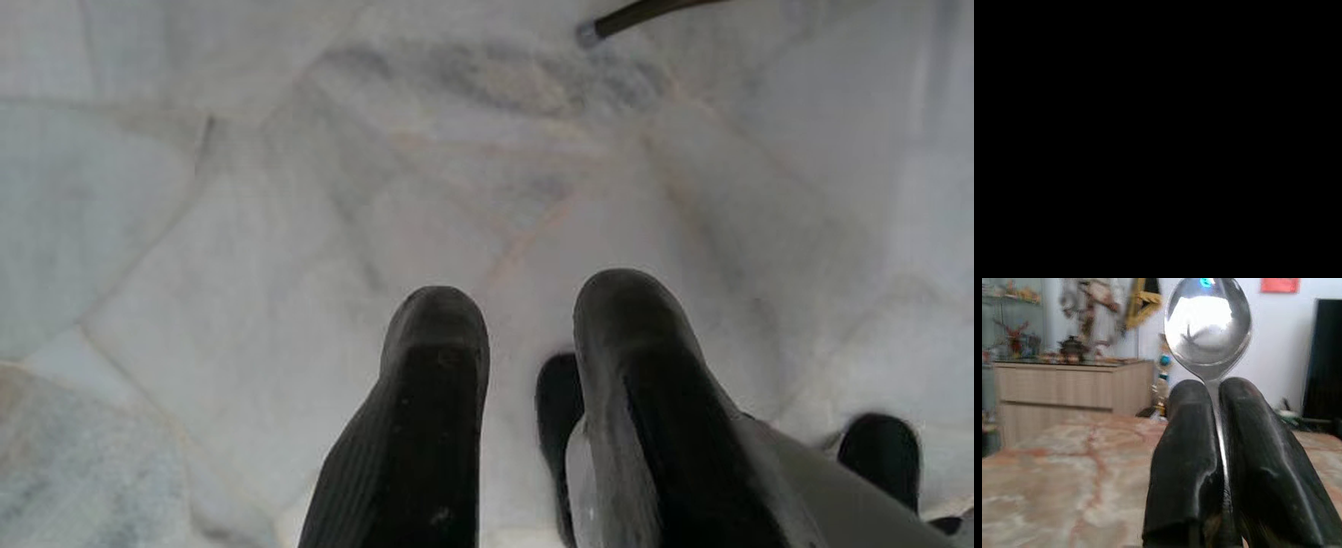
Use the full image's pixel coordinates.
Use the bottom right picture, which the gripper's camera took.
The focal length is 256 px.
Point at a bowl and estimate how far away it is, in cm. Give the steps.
Pixel: (1208, 324)
Edges: (1180, 364), (1236, 281)
Span in pixels = √((1236 − 1180)² + (364 − 281)²) = 100 px
True span ≈ 4.6 cm
Distance from the camera = focal length × true span / span in pixels = 256 × 4.6 / 100 = 11.8 cm
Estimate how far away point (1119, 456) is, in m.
0.549
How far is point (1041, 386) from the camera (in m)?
0.964
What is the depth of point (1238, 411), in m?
0.072
